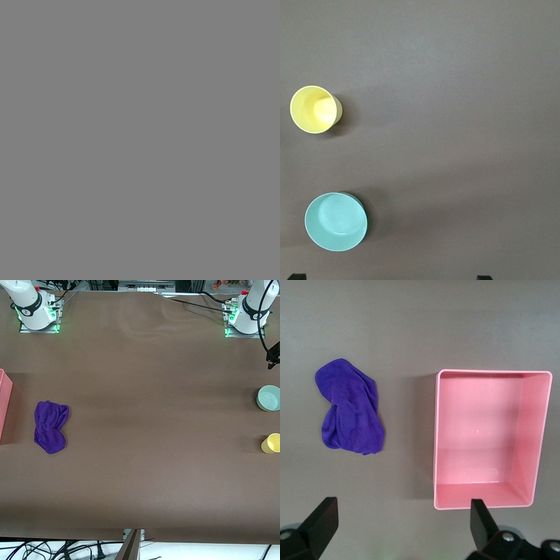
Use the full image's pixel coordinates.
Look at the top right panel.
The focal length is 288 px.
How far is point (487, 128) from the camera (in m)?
0.55
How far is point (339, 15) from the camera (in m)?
0.51
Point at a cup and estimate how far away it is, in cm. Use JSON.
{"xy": [314, 110], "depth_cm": 54.3}
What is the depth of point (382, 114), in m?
0.55
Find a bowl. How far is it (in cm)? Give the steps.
Location: (336, 222)
Opposite edges: (304, 222), (367, 222)
Size in pixels = 367 − 304 = 63 px
True size ≈ 12.2 cm
Distance = focal length × true size ÷ size in pixels = 288 × 12.2 ÷ 63 = 55.8 cm
